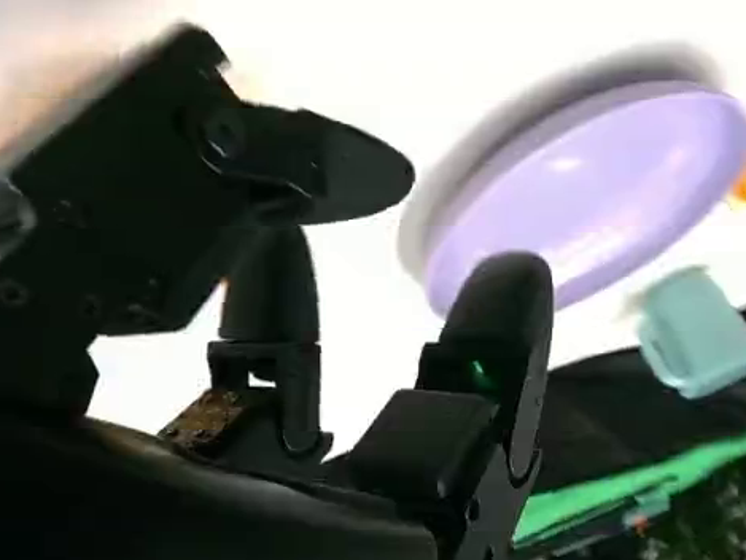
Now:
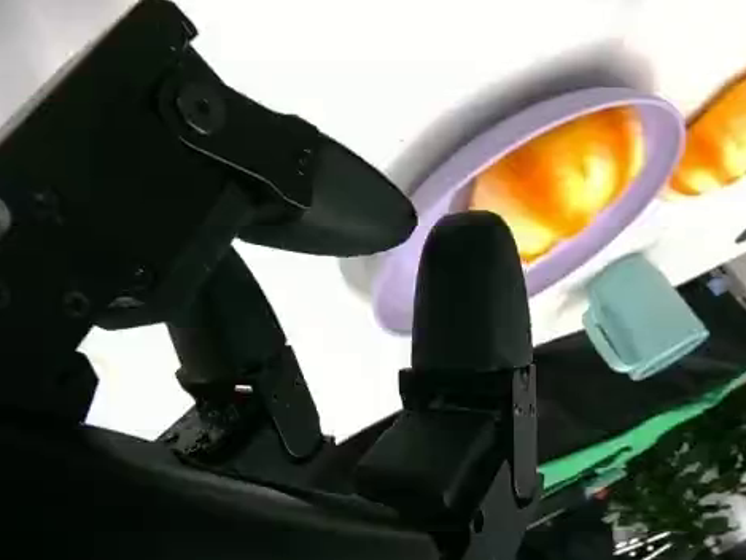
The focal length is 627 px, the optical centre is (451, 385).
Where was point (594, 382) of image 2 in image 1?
[643, 407]
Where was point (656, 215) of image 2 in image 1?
[719, 223]
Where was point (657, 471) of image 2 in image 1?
[702, 509]
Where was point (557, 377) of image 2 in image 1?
[605, 397]
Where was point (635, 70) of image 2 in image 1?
[709, 67]
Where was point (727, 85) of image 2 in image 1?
out of view
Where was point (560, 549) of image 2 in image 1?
out of view
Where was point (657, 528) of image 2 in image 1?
out of view
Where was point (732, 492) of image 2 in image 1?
out of view
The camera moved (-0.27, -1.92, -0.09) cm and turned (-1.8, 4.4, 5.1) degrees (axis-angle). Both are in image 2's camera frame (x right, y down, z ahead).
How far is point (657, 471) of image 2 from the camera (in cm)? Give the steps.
In image 1: (702, 509)
Lens distortion: small
Corrected for the turn = (702, 509) rotated by (1.8, -4.4, -5.1) degrees = (655, 466)
Shift in y = 466 − 471 = -5 px, too small to triangulate
Depth by eye ≈ 439.1 cm
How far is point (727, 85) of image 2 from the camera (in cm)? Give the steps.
In image 1: out of view, so can't triangulate
Depth by eye ≈ 36.4 cm
